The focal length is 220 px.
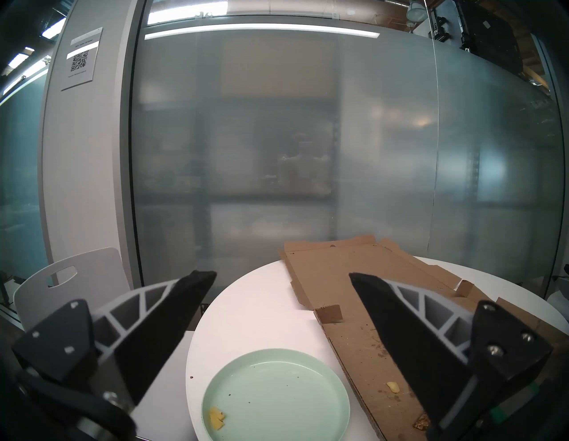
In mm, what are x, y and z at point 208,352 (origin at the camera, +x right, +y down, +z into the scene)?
(-128, 228, 345)

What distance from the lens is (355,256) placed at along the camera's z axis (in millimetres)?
781

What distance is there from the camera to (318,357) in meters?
0.34

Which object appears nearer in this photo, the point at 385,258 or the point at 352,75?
the point at 385,258

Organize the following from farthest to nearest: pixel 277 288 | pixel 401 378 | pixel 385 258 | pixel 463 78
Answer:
1. pixel 463 78
2. pixel 385 258
3. pixel 277 288
4. pixel 401 378

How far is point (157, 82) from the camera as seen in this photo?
2.658ft

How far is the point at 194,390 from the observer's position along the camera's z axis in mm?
268

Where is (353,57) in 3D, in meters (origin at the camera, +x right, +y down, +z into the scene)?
(0.292, -0.677, 0.819)

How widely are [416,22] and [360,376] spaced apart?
1.36 metres

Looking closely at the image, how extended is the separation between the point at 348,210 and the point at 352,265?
0.30 metres

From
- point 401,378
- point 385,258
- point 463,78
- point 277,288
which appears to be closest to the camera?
point 401,378

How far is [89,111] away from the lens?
2.456 ft

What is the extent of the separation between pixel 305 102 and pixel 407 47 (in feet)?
1.77

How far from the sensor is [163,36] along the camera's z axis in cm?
77.1

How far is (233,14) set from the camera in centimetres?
77.1

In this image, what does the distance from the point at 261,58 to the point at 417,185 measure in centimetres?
86.3

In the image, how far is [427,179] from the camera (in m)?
0.92

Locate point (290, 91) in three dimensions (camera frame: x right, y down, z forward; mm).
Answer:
(28, -518, 843)

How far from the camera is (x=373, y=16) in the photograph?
783 millimetres

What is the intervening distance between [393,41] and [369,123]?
40.4 cm

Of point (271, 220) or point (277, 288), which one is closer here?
point (277, 288)

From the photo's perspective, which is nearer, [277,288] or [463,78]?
[277,288]

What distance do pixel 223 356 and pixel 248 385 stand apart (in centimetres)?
7.8
